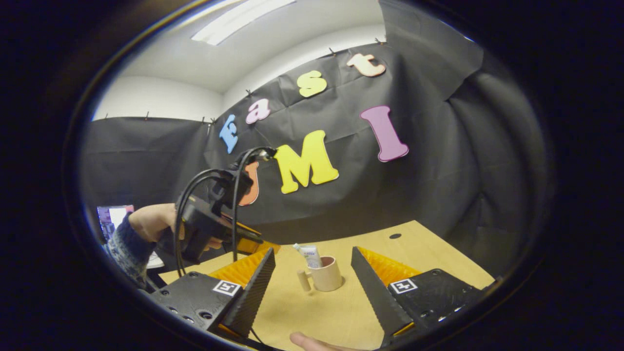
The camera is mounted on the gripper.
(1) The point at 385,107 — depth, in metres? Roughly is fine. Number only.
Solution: 0.65
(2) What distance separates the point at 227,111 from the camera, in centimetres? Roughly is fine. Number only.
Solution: 129
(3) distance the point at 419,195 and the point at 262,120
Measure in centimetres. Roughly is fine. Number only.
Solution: 114
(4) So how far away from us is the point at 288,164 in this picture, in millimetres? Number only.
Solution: 886
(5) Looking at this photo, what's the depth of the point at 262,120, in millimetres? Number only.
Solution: 1045
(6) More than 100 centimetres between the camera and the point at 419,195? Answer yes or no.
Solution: No.
